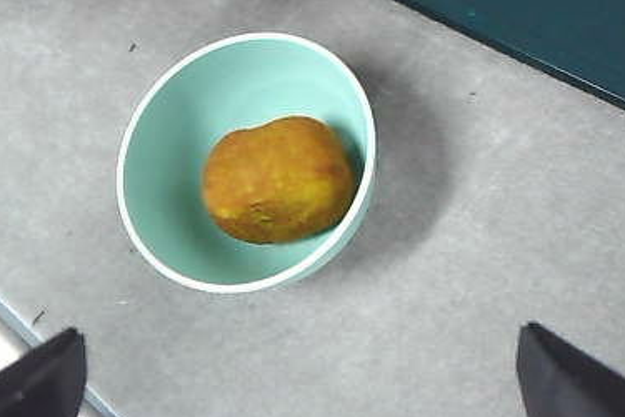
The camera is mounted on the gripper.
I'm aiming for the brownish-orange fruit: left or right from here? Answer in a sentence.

To line up with the brownish-orange fruit, the gripper must shift left.

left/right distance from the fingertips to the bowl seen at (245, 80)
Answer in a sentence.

Seen from the wrist camera, the bowl is offset from the fingertips by 27 mm left.

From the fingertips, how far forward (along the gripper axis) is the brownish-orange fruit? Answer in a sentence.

Looking down the gripper's axis, the fingertips are behind the brownish-orange fruit by 193 mm.

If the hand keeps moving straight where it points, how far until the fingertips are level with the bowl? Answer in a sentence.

The forward distance from the fingertips along the gripper's axis to the bowl is 247 mm.

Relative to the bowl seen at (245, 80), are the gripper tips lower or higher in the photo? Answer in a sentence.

The gripper tips are lower in the photo.

